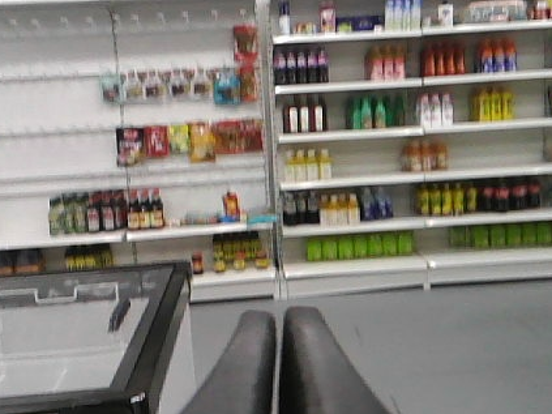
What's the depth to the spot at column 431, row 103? Close to 4105 millimeters.
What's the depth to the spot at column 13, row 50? Close to 4158 millimeters.
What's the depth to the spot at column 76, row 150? Close to 4296 millimeters.
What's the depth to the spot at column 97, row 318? Close to 1454 millimeters.
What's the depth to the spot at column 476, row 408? Close to 2644 millimeters.
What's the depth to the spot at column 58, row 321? Close to 1456 millimeters.
